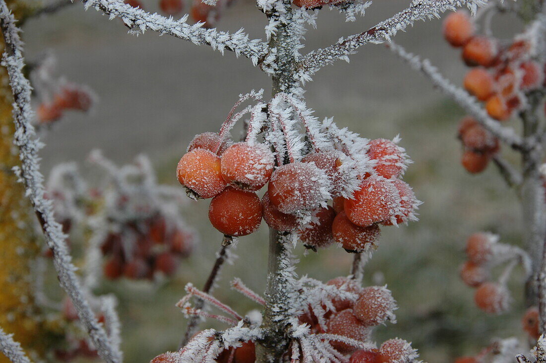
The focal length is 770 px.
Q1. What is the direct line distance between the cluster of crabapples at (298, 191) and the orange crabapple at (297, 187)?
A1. The distance is about 1 mm.

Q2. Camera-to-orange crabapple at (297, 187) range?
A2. The camera is 211 mm from the orange crabapple at (297, 187).

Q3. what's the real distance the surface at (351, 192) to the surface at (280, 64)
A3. Straight line: 44 mm.

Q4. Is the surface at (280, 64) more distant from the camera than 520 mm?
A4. No

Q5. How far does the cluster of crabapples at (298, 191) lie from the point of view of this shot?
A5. It's roughly 211 mm from the lens.

